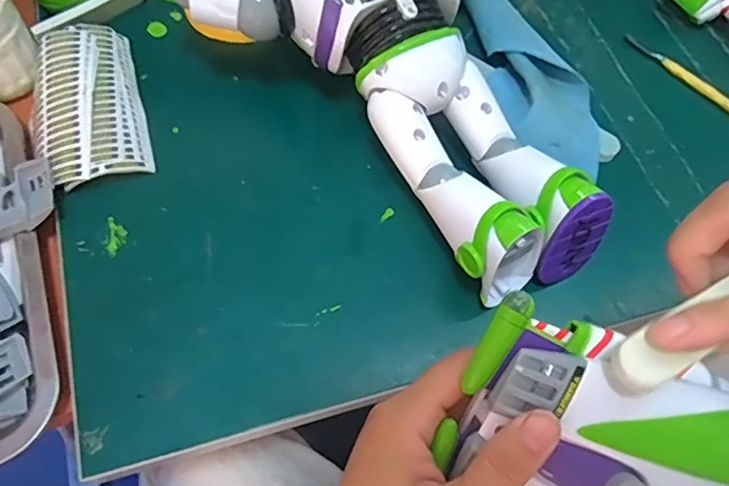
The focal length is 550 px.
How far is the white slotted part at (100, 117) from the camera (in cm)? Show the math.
Edges: (68, 25), (101, 177)
Physical size ≈ 10.6 cm
Size in the image = √((101 − 68)² + (177 − 25)²) = 156 px
Distance = focal length × physical size / size in the image = 550 × 10.6 / 156 = 37.4 cm
